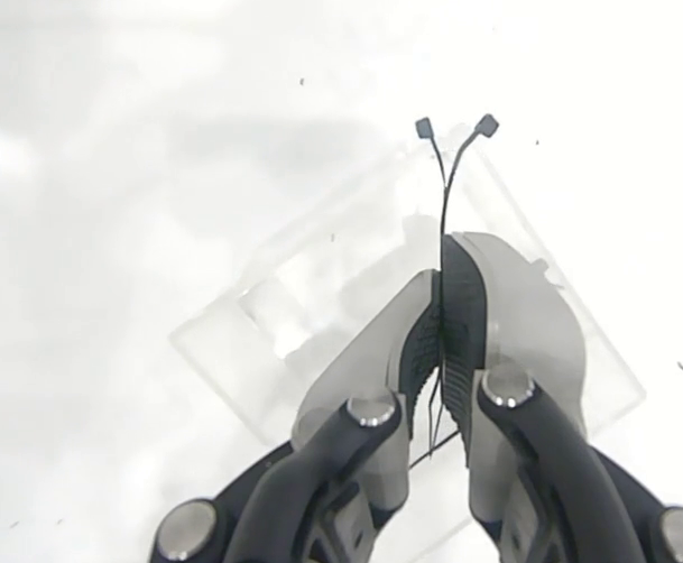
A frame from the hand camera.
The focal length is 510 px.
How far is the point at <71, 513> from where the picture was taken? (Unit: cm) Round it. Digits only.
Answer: 19
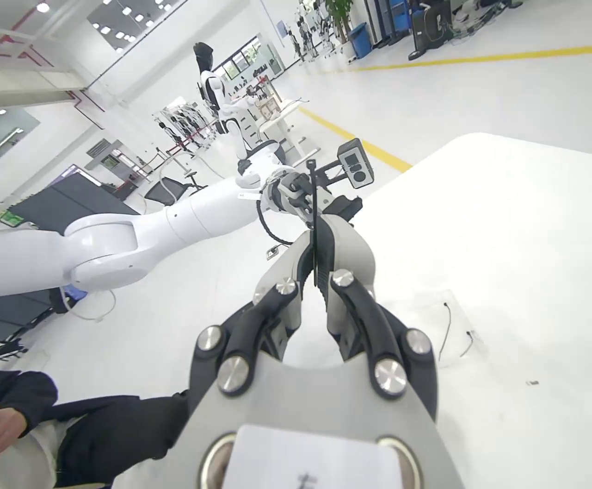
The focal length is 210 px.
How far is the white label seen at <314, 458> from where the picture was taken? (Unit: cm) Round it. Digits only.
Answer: 4
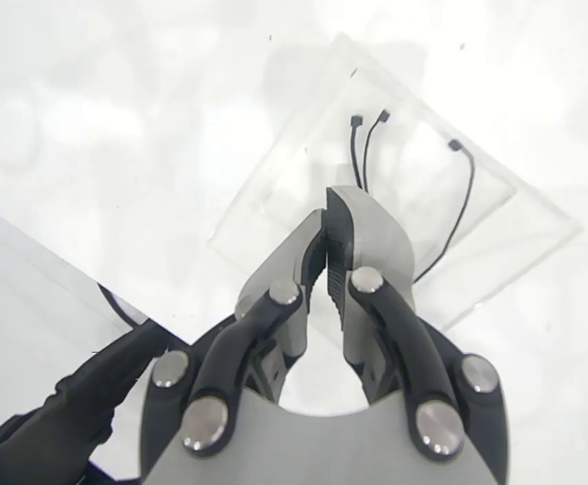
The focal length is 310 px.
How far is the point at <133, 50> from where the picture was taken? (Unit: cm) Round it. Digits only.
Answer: 15
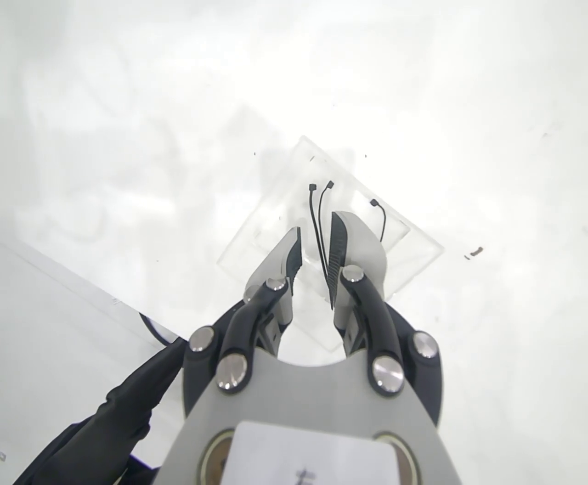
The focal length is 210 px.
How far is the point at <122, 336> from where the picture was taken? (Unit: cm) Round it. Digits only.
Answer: 119
